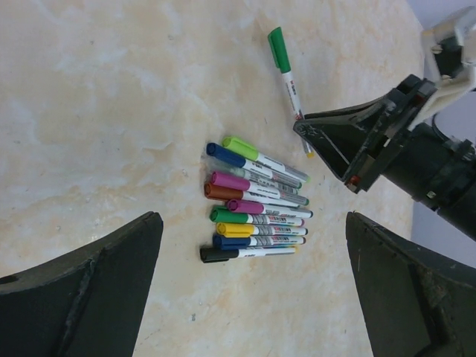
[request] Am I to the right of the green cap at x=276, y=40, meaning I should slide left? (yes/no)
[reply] No.
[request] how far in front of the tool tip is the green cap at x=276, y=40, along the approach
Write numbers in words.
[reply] Two hundred forty-one millimetres.
